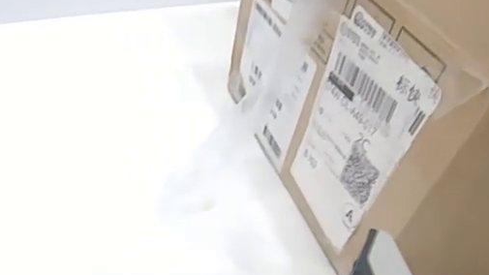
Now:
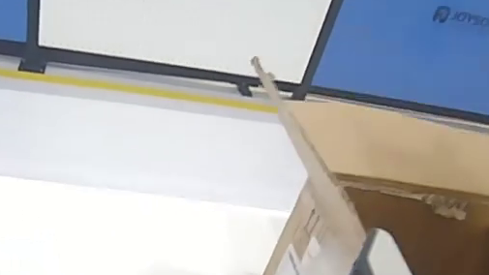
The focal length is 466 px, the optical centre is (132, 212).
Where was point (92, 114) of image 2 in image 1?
out of view
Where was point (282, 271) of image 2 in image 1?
[253, 32]
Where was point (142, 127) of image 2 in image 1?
out of view
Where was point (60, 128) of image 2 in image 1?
out of view
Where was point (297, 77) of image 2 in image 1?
out of view
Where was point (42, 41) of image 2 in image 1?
out of view
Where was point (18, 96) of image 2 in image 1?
out of view
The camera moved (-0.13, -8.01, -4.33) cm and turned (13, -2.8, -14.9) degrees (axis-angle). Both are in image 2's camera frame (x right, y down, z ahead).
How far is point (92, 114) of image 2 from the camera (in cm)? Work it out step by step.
Match in image 1: out of view, so can't triangulate
Depth by eye ~ 221.7 cm
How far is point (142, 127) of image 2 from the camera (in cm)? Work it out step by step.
Match in image 1: out of view, so can't triangulate
Depth by eye ~ 219.6 cm
